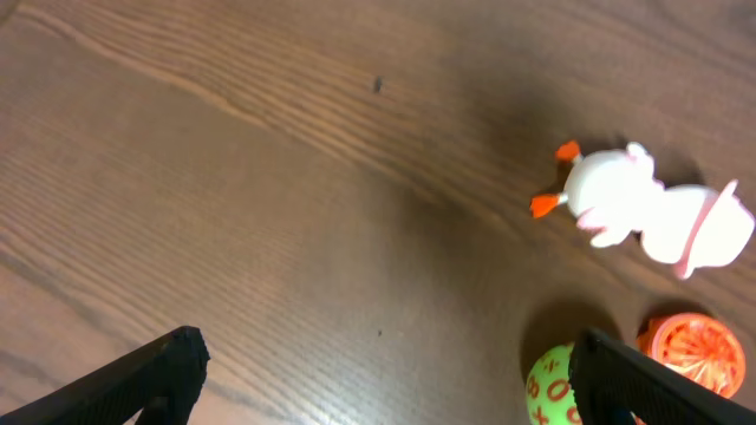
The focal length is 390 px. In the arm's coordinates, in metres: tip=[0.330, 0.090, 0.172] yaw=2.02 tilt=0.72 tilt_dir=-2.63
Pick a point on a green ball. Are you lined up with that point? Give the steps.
Green ball: pixel (549, 396)
Spot straight below the gripper: (392, 328)
Offset right in the image: about 0.088 m
Offset up in the image: about -0.035 m
Image right, in the arm's axes = (cos(yaw), sin(yaw)) = (cos(2.02), sin(2.02)) = (-0.434, 0.901)
Image up, in the arm's axes = (-sin(yaw), cos(yaw)) = (-0.901, -0.434)
Move = offset right * image right + offset up * image up = 0.088 * (-0.434, 0.901) + (-0.035) * (-0.901, -0.434) = (-0.007, 0.094) m
Target = tip + move = (0.330, 0.090) + (-0.007, 0.094) = (0.323, 0.184) m
Length of the move = sqrt((-0.007)^2 + 0.094^2) = 0.094 m
Lined up (within 0.02 m)? 0.094 >= 0.02, so no
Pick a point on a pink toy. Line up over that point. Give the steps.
Pink toy: pixel (691, 220)
Spot straight below the gripper: (392, 328)
Offset right in the image: about 0.182 m
Offset up in the image: about 0.065 m
Image right, in the arm's axes = (cos(yaw), sin(yaw)) = (cos(2.02), sin(2.02)) = (-0.434, 0.901)
Image up, in the arm's axes = (-sin(yaw), cos(yaw)) = (-0.901, -0.434)
Move = offset right * image right + offset up * image up = 0.182 * (-0.434, 0.901) + 0.065 * (-0.901, -0.434) = (-0.138, 0.136) m
Target = tip + move = (0.330, 0.090) + (-0.138, 0.136) = (0.192, 0.226) m
Length of the move = sqrt((-0.138)^2 + 0.136^2) = 0.194 m
Already lined up (within 0.02 m)? 0.194 >= 0.02, so no
